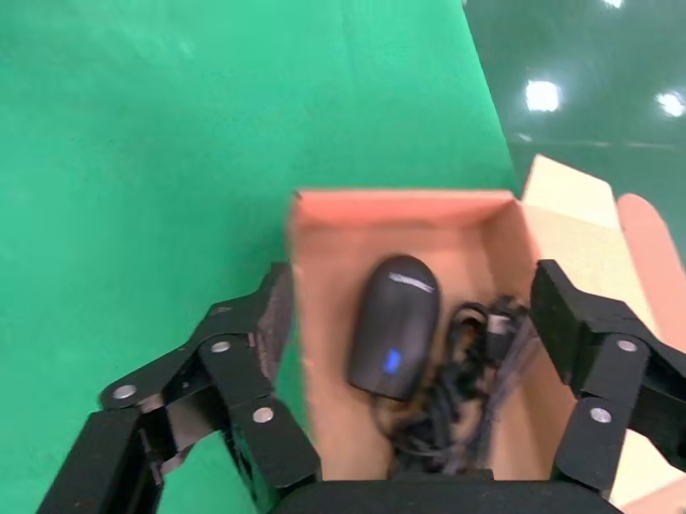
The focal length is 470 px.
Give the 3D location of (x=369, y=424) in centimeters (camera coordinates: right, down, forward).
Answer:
(1.7, 10.8, 30.0)

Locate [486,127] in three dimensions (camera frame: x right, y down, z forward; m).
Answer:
(0.140, -0.126, 0.447)

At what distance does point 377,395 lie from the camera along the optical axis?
304 millimetres

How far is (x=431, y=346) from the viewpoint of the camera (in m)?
0.315

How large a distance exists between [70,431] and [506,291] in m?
0.290

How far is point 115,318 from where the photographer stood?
0.964 feet

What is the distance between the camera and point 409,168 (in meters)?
0.408

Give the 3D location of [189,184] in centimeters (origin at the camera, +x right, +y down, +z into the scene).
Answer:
(-11.1, -5.3, 35.2)

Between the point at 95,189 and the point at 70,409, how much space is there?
146 millimetres

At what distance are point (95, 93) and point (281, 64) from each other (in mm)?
150

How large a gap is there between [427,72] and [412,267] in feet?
0.787

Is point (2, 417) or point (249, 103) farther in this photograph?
point (249, 103)

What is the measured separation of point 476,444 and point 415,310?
9.5 centimetres

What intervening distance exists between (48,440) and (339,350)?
0.540ft

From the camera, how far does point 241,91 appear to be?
401mm

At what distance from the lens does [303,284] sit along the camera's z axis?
0.323 metres

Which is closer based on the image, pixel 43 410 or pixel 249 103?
pixel 43 410

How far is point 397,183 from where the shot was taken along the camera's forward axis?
0.398m

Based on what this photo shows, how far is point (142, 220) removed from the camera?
12.95 inches

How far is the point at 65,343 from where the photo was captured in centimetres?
28.1
